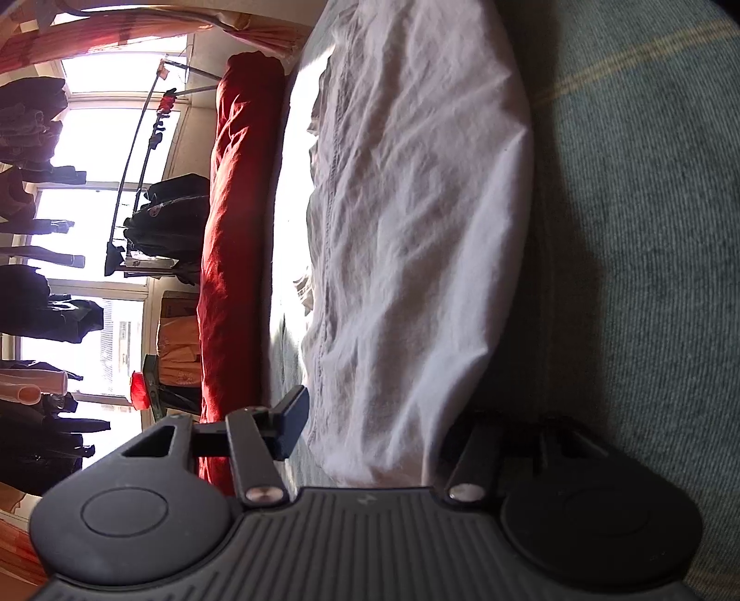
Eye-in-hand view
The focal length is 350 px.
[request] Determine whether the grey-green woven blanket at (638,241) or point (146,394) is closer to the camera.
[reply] The grey-green woven blanket at (638,241) is closer.
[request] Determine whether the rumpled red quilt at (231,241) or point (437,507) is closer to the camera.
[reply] Point (437,507) is closer.
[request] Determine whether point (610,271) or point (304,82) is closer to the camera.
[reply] Point (610,271) is closer.
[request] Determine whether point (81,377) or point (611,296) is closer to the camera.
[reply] Point (611,296) is closer.
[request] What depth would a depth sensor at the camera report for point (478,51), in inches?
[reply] The camera is 4.5 inches from point (478,51).
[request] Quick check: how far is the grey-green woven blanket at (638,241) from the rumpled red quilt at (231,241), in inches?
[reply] Around 27.5 inches, point to point.
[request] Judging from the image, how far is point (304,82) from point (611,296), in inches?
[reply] Around 25.2 inches.
